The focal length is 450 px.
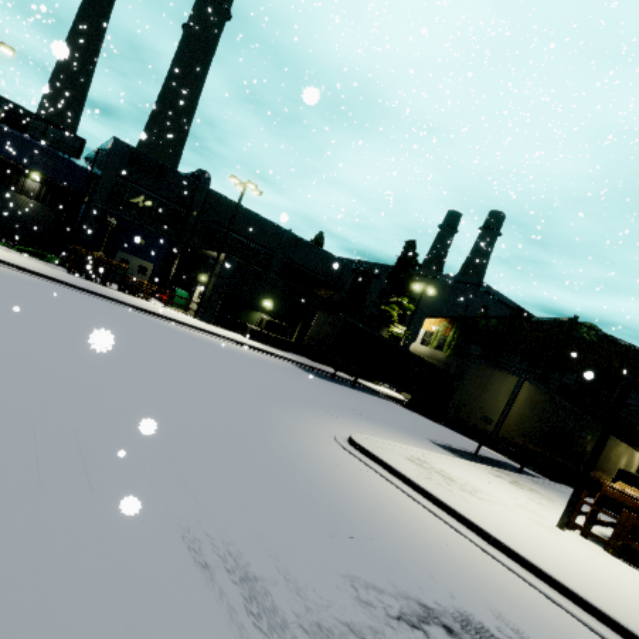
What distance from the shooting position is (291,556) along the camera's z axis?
5517mm

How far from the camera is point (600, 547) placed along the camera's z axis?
12287 millimetres

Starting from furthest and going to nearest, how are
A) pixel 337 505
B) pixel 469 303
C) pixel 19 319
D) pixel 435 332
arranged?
pixel 469 303 > pixel 435 332 > pixel 19 319 > pixel 337 505

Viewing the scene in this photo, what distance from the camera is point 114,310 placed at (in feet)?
68.0

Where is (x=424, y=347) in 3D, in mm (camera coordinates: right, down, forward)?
(9354, 2780, 42310)

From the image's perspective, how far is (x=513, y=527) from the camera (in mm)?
10556

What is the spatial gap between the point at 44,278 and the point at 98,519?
20678 mm

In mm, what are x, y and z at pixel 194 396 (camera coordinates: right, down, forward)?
(-3263, 2019, 11396)

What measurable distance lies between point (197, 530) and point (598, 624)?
6.82m

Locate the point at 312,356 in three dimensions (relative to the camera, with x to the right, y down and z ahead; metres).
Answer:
(-0.71, 3.12, 36.60)

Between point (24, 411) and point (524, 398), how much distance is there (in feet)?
60.1

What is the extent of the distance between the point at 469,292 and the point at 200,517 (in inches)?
2280

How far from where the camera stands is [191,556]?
15.2ft

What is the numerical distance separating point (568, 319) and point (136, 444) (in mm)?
33859

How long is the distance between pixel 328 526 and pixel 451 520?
4.02 metres

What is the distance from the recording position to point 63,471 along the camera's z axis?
5.19m

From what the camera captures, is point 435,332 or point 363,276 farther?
point 363,276

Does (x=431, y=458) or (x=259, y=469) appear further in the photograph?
(x=431, y=458)

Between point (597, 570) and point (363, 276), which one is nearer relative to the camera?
point (597, 570)

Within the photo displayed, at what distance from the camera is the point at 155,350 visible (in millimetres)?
15253

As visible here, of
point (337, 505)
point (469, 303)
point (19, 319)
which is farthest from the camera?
point (469, 303)

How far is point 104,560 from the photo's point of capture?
156 inches

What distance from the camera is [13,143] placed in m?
33.3
